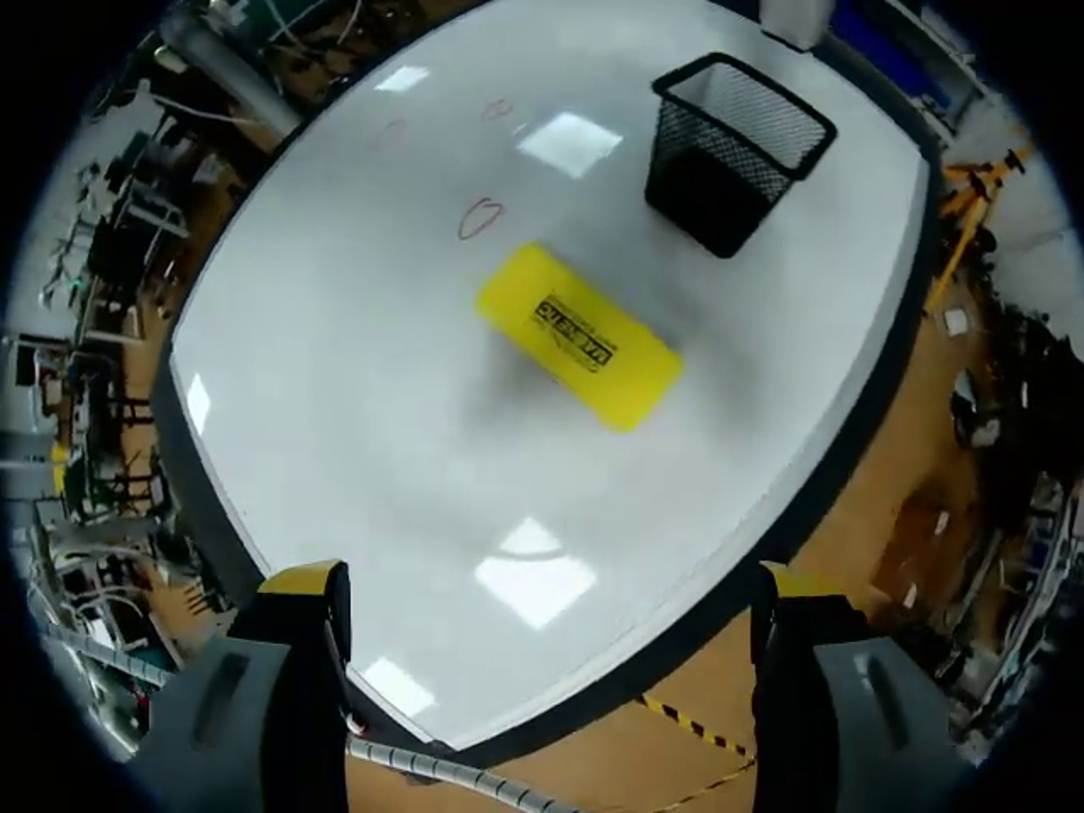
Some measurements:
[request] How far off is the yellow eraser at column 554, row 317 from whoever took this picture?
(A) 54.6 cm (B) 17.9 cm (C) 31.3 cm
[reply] B
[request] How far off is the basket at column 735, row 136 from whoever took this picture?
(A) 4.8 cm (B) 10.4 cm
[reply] B
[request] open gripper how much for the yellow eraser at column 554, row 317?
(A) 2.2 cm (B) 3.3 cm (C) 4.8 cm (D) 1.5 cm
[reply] C
